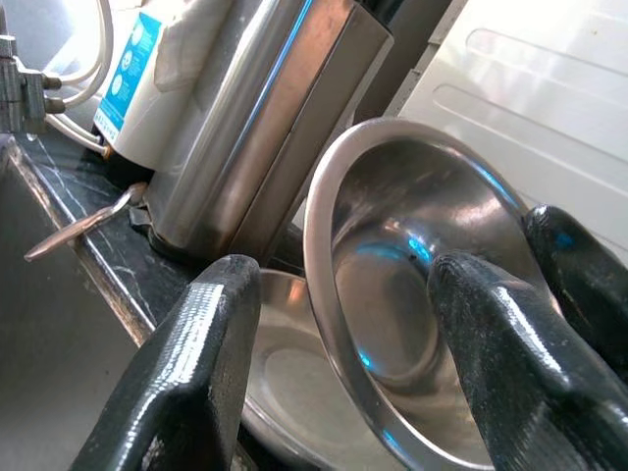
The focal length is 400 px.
est. distance the surface at <117, 187> to the surface at <128, 300> - 17 cm
sensor-to-surface at <409, 346> distance - 16 cm
depth difference (the surface at <117, 187> farther than the surface at <262, 354>) - 11 cm
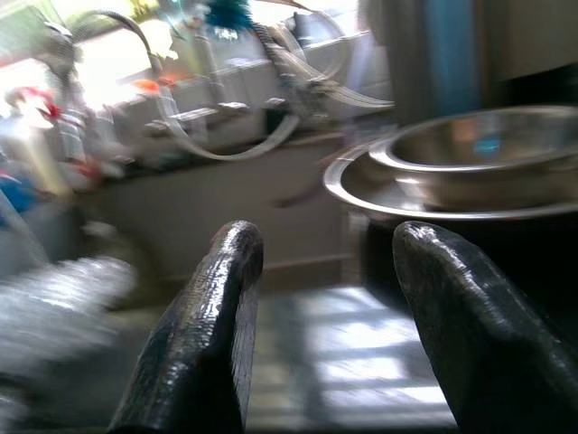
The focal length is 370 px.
est. distance the surface at <484, 22> to the surface at <20, 22> - 78 cm
sensor-to-surface at <205, 103> distance - 65 cm
depth difference (the surface at <20, 22> farther than the surface at <17, 382>) - 48 cm
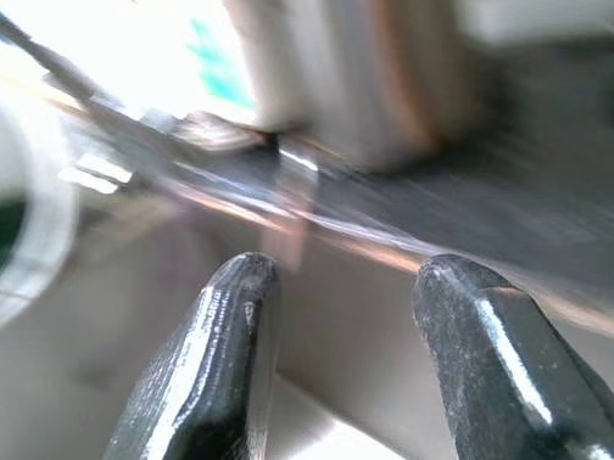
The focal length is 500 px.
est. distance the surface at <196, 59> to the surface at <328, 96> - 15 cm
sensor-to-surface at <213, 93> distance - 41 cm
depth difference (the surface at <196, 59> farther than the surface at <328, 96>) - 9 cm
